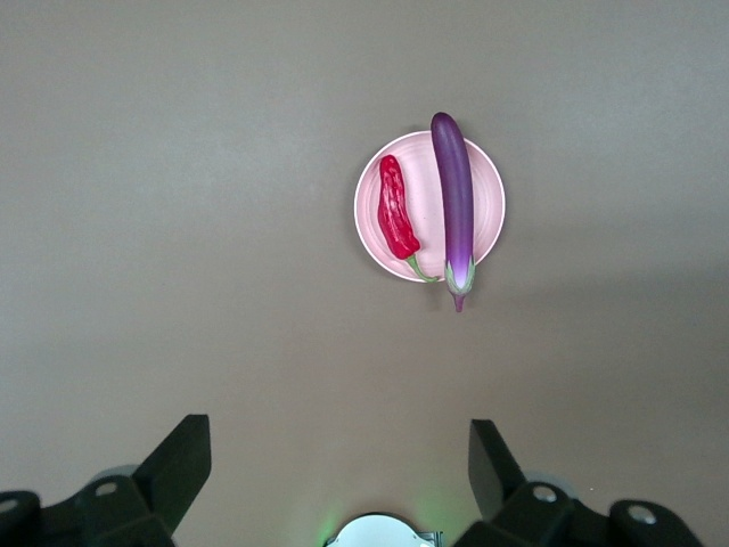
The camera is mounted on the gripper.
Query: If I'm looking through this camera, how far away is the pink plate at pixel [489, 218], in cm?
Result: 59.5 cm
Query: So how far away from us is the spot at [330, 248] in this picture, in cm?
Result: 62.9 cm
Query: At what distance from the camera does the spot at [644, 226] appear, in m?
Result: 0.599 m
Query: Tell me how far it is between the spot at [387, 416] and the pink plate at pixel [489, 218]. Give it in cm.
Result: 33.2 cm
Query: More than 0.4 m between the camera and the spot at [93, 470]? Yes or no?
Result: yes
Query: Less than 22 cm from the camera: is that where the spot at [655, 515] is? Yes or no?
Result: yes
